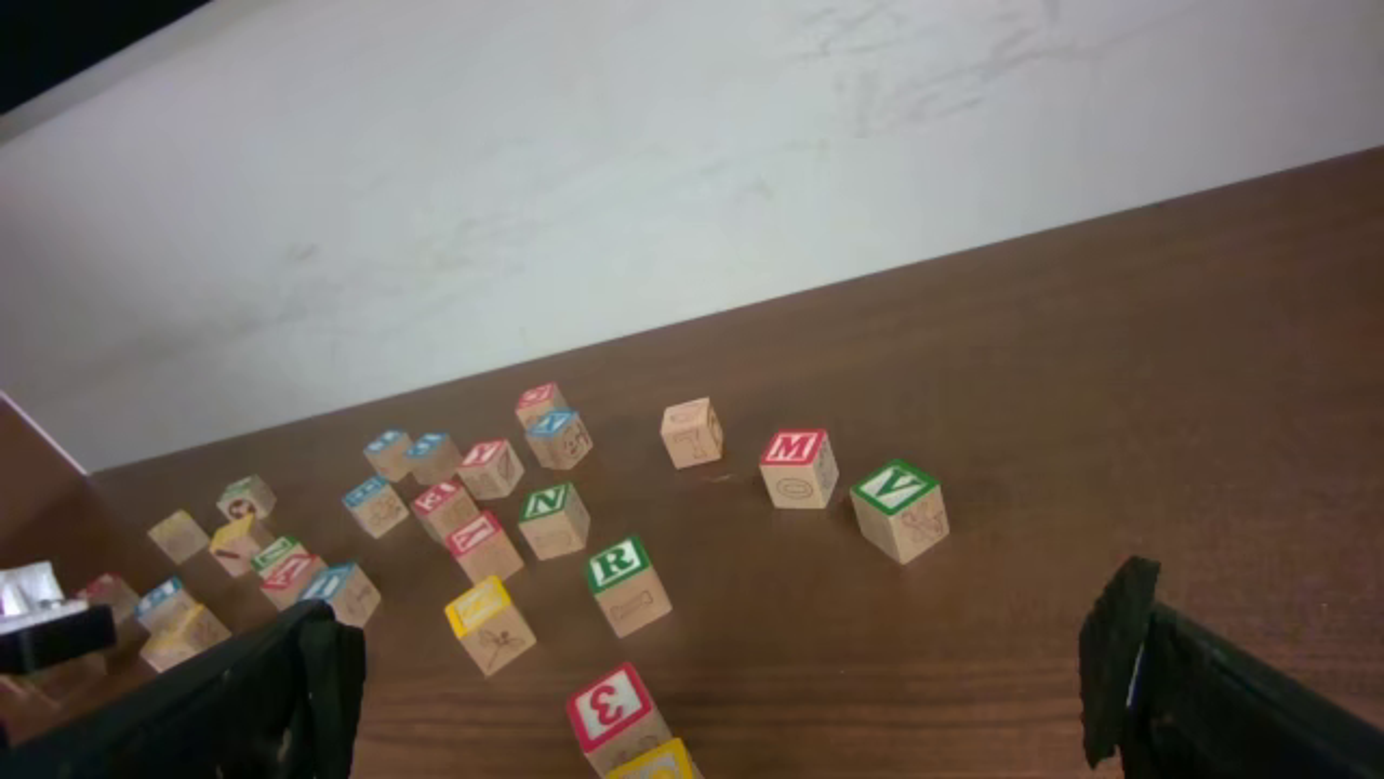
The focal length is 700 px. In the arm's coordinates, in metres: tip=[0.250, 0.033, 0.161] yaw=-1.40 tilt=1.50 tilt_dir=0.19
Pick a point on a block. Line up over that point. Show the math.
Block: at (900, 511)
Spot straight below the gripper: below the picture
Offset right in the picture ≈ 0.046 m
Offset up in the picture ≈ 0.179 m
Picture right, in the arm's axes = (cos(yaw), sin(yaw)) = (cos(-1.40), sin(-1.40)) = (0.170, -0.985)
Picture up, in the arm's axes = (-sin(yaw), cos(yaw)) = (0.985, 0.170)
Move = offset right × picture right + offset up × picture up = 0.046 × (0.170, -0.985) + 0.179 × (0.985, 0.170) = (0.184, -0.015) m
New position = tip + move = (0.250, 0.033) + (0.184, -0.015) = (0.434, 0.018) m
Distance to move = √(0.184² + (-0.015)²) = 0.185 m
Lined up before moving (within 0.02 m)? 0.185 ≥ 0.02, so no
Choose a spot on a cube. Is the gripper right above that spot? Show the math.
Cube: at (794, 464)
Spot straight below the gripper: below the picture
Offset right in the picture ≈ 0.006 m
Offset up in the picture ≈ 0.234 m
Picture right, in the arm's axes = (cos(yaw), sin(yaw)) = (cos(-1.40), sin(-1.40)) = (0.170, -0.985)
Picture up, in the arm's axes = (-sin(yaw), cos(yaw)) = (0.985, 0.170)
Move = offset right × picture right + offset up × picture up = 0.006 × (0.170, -0.985) + 0.234 × (0.985, 0.170) = (0.232, 0.034) m
New position = tip + move = (0.250, 0.033) + (0.232, 0.034) = (0.482, 0.067) m
Distance to move = √(0.232² + 0.034²) = 0.234 m
Lined up (within 0.02 m)? 0.234 ≥ 0.02, so no
